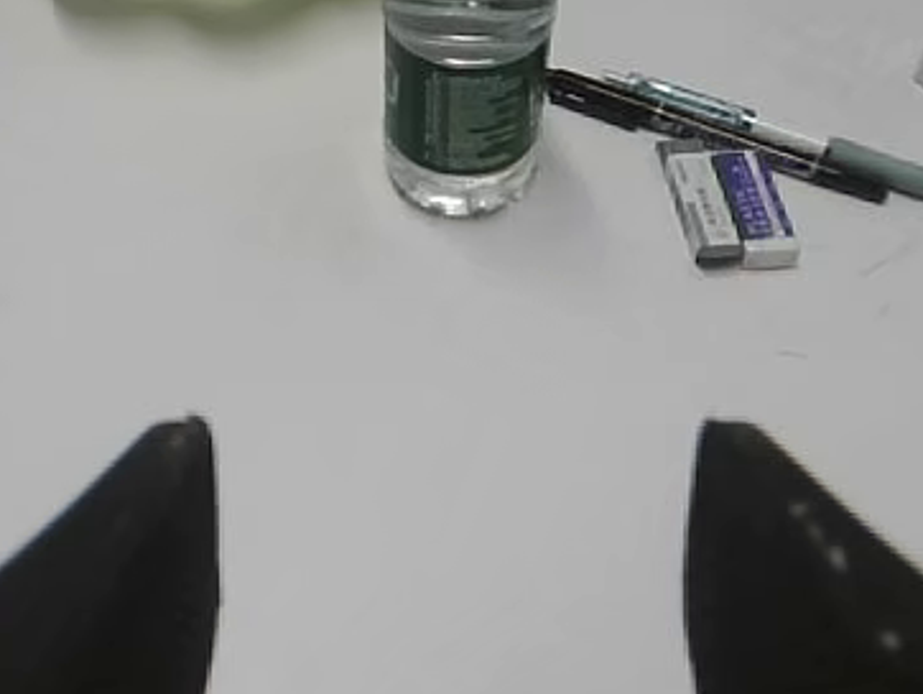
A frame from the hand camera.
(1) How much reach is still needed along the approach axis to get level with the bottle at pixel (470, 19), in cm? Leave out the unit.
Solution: 29
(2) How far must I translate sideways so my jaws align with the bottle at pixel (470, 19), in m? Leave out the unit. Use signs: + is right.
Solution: 0.01
